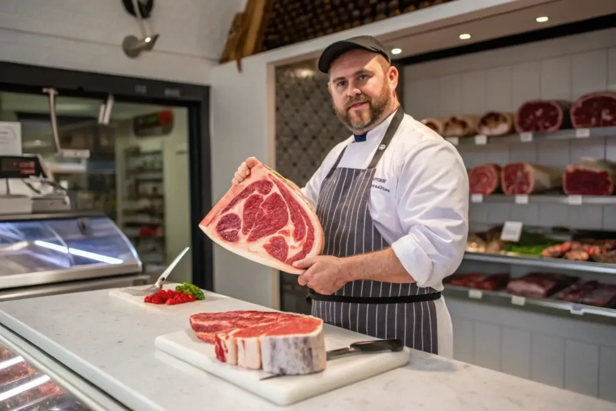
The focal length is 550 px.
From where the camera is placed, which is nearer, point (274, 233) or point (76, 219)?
point (274, 233)

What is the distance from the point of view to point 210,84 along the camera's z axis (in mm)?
4355

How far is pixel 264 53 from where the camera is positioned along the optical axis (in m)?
3.78

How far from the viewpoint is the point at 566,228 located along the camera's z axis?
347 cm

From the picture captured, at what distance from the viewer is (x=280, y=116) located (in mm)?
3881

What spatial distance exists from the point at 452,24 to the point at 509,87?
1040 millimetres

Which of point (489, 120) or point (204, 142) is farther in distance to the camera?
point (204, 142)

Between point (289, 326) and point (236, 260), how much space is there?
9.38 feet

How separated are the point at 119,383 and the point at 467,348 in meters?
3.03

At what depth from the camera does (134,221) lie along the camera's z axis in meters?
4.28

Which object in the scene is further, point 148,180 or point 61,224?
point 148,180

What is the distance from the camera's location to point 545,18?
9.38 ft

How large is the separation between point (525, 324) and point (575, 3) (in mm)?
1949

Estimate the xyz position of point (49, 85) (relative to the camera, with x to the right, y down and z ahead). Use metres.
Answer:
(-1.63, -0.76, 3.50)

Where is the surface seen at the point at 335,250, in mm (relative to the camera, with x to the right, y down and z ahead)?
(100, 159, 1975)

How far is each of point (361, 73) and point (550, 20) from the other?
158 cm

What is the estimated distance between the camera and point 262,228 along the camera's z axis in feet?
6.23

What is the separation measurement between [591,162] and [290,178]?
1889mm

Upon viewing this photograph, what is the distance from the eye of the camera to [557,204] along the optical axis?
3.53 meters

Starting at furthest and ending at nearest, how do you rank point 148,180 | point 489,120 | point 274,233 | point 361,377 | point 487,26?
point 148,180
point 489,120
point 487,26
point 274,233
point 361,377

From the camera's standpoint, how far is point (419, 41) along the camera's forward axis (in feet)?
10.4

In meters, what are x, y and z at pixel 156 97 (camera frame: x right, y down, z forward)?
(-1.11, -0.79, 4.05)

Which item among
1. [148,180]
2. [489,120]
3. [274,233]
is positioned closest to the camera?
[274,233]
